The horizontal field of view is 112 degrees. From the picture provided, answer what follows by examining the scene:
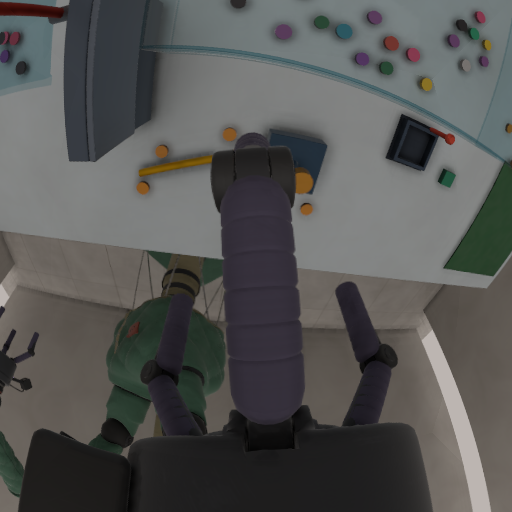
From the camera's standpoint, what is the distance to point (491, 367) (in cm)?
118.7

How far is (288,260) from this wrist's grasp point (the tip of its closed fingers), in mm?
89

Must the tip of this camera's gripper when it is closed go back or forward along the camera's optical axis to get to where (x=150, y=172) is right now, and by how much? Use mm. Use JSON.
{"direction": "forward", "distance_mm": 320}

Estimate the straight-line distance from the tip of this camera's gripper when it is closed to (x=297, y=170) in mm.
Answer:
276

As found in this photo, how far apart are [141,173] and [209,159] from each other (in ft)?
0.45

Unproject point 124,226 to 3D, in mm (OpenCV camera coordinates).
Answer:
(-303, -68, 546)

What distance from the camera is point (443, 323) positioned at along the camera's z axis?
178.3 centimetres

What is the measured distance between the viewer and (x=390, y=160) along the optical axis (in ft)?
1.51

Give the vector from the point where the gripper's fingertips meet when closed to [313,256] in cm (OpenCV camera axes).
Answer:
(13.7, 0.0, 48.9)

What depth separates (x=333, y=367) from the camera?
184.7cm

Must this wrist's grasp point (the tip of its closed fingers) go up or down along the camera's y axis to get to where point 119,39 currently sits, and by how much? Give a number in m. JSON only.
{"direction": "up", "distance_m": 0.240}

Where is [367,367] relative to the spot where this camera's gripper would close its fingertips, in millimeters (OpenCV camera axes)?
(50, 51, -25)

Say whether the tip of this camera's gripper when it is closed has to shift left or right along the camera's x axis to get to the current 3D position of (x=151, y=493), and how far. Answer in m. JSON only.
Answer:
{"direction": "left", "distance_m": 0.022}

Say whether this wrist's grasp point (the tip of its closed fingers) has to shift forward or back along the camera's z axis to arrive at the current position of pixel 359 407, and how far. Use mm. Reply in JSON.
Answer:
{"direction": "back", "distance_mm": 49}

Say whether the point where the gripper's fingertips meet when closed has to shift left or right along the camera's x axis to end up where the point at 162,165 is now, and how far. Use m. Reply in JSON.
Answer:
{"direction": "left", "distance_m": 0.178}

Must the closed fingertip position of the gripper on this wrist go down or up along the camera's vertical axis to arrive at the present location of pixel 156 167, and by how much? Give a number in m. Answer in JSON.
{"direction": "up", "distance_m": 0.168}

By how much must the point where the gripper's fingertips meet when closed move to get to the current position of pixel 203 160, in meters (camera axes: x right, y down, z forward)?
(-0.098, -0.174, 0.312)

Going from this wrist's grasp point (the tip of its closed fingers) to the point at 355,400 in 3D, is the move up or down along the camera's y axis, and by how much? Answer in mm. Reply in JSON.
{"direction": "down", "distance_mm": 58}
